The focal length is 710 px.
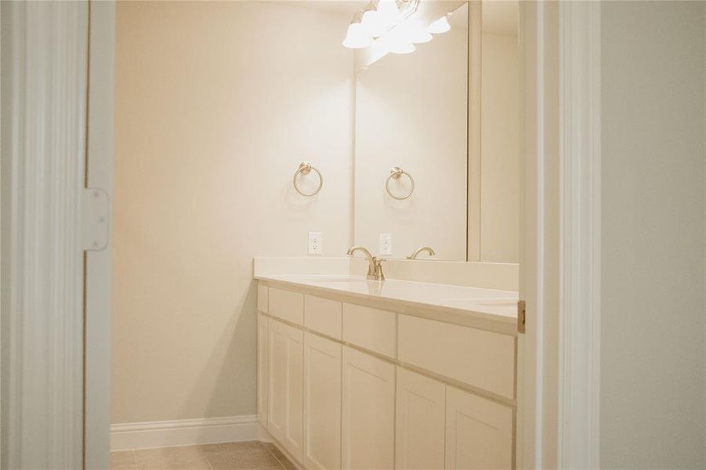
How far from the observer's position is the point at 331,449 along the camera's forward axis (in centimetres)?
256

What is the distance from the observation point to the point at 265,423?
3502 mm

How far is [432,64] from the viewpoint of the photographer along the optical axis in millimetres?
3141

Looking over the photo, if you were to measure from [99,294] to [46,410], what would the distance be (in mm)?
178

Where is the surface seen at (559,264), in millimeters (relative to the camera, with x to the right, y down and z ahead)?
(356, 51, 1233)

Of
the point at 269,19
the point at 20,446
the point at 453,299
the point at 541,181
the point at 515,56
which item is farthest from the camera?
the point at 269,19

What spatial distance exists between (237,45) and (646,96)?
2.68 metres

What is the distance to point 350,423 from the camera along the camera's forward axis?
2.39 meters

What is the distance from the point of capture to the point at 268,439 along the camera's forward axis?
3.59 m

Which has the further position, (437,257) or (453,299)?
(437,257)

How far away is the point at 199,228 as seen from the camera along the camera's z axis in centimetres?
358

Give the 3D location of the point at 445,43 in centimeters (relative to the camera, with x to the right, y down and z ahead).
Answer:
(39, -82, 304)

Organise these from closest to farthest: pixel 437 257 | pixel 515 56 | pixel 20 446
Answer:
pixel 20 446
pixel 515 56
pixel 437 257

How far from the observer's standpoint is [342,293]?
8.09 feet

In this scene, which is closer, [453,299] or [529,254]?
[529,254]

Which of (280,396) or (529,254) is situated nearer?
(529,254)

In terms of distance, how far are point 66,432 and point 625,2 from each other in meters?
1.21

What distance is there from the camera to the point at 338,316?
8.28ft

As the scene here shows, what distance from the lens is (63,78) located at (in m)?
1.03

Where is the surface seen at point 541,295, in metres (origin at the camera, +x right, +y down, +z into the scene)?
(0.34, 0.11, 1.27)

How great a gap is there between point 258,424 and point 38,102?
288cm

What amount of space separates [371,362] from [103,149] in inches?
52.8

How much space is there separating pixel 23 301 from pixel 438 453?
1139 millimetres
